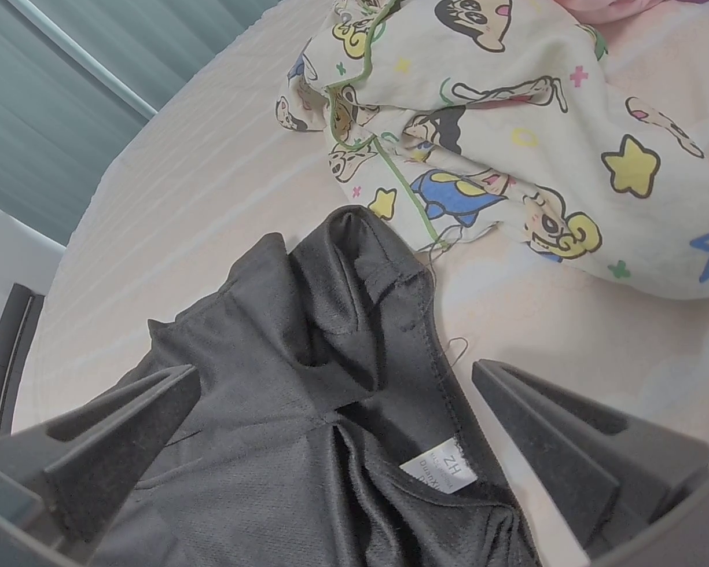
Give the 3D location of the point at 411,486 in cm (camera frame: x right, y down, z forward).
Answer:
(2.3, 7.8, 10.7)

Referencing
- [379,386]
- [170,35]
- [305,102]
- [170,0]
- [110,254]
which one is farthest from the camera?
[170,35]

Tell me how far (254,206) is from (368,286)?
0.16 meters

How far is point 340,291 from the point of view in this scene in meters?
0.15

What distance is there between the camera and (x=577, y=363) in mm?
105

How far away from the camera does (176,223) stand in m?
0.34

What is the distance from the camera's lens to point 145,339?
27.3 centimetres

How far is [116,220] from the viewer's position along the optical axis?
21.04 inches

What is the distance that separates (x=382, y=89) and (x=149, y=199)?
1.624 ft

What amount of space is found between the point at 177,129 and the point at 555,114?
737 mm

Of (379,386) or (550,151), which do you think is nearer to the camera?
(550,151)

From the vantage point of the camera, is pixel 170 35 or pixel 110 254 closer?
pixel 110 254

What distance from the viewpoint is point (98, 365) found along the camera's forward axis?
0.32 metres

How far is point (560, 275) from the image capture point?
11.9 centimetres

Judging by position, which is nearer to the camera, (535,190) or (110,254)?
(535,190)

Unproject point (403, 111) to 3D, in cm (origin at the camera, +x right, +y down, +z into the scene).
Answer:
(3.1, -9.8, 15.5)

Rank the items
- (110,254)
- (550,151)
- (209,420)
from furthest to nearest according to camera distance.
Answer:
1. (110,254)
2. (209,420)
3. (550,151)

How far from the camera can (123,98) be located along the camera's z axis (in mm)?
1051

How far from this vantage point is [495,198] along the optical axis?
0.12 m

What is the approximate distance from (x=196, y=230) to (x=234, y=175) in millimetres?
75

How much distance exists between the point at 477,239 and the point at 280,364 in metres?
0.12

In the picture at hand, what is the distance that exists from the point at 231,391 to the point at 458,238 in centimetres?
15.0

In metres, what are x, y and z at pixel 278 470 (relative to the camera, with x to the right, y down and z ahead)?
(-0.033, 0.089, 0.130)
